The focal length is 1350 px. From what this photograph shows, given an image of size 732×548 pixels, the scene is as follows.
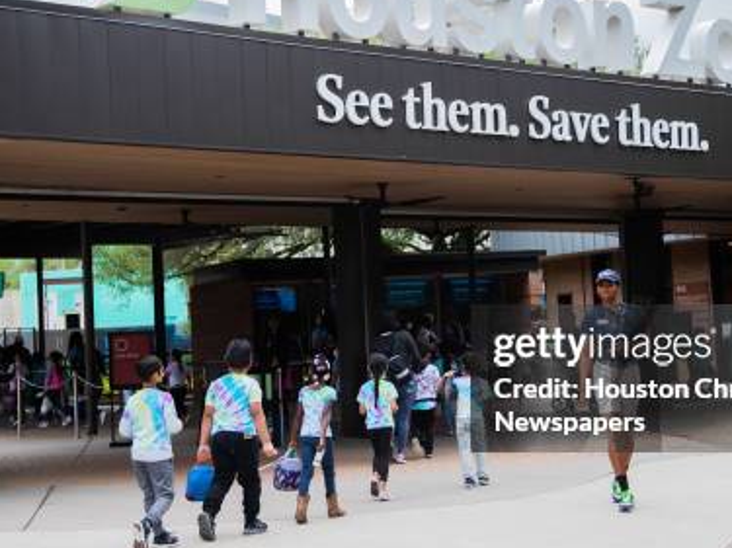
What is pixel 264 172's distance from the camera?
17973mm

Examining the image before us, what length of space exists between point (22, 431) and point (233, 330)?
4287 mm

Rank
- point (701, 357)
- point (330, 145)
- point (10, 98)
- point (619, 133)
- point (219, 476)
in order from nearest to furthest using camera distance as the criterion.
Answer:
point (219, 476) < point (10, 98) < point (330, 145) < point (619, 133) < point (701, 357)

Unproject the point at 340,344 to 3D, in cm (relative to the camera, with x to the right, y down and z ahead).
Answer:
(-37, 103, 1996)

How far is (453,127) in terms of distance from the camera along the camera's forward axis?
17124mm

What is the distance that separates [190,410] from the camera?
27.4m

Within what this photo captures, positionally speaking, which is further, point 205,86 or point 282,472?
point 205,86

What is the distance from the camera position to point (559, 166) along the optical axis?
60.4 ft

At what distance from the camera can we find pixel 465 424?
13.8 meters

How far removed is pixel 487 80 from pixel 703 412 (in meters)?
7.36

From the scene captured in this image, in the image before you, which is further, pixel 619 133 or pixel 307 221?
pixel 307 221

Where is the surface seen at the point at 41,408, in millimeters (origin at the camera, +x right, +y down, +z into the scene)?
(-6484, 2693, 27158)

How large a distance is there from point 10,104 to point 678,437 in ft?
35.1

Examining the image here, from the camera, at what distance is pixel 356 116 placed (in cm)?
1607

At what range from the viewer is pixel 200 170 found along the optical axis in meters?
17.7

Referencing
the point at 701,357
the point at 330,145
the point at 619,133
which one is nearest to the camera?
the point at 330,145

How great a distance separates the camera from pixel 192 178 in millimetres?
18643

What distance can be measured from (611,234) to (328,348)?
14941 millimetres

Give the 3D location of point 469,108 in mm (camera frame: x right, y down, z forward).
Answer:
(1326, -2126, 17322)

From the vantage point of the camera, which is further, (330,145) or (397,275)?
(397,275)

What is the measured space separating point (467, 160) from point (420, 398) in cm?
309

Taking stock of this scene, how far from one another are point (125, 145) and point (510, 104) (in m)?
5.79

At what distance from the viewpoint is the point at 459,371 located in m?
14.3
